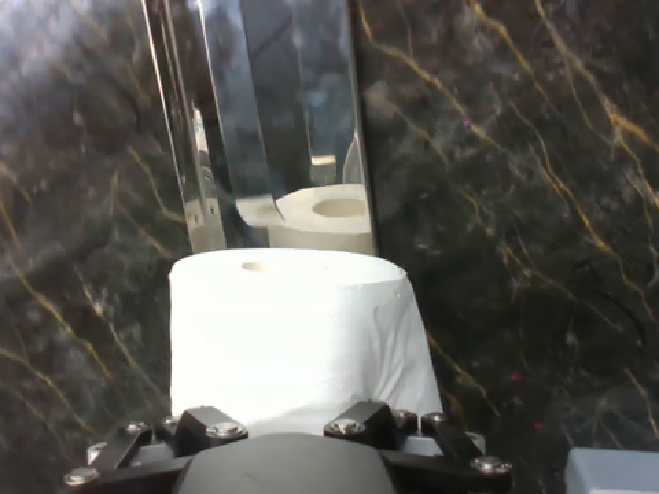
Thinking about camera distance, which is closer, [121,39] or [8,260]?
[121,39]

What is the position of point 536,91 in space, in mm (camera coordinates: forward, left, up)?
(314, -102, 77)

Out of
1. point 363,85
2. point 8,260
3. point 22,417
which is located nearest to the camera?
point 363,85

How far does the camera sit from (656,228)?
322mm

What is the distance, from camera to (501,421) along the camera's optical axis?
0.355 meters

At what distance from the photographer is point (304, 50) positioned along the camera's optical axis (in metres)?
0.316

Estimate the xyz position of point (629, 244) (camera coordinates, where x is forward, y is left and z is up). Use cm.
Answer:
(32.5, -15.2, 0.1)

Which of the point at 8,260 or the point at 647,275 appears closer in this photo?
the point at 647,275

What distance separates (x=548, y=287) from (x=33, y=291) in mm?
298

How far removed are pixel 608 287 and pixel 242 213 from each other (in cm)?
19.7

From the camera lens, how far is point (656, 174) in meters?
0.316

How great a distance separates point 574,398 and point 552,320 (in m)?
0.046

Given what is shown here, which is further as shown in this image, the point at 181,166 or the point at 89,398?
the point at 89,398

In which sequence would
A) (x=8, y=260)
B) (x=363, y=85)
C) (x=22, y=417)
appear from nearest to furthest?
1. (x=363, y=85)
2. (x=8, y=260)
3. (x=22, y=417)

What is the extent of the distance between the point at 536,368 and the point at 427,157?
0.130 meters

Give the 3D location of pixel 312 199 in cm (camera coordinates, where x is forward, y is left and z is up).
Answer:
(33.3, 0.9, 2.6)

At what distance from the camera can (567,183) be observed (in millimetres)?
322

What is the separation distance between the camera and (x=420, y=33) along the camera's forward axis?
314 millimetres

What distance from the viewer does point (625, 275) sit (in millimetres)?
329

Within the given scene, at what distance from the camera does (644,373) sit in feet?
1.114

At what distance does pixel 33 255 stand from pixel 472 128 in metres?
0.264

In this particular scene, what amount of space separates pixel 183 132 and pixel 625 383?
27.4 centimetres

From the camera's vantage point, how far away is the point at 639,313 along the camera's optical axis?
1.091ft
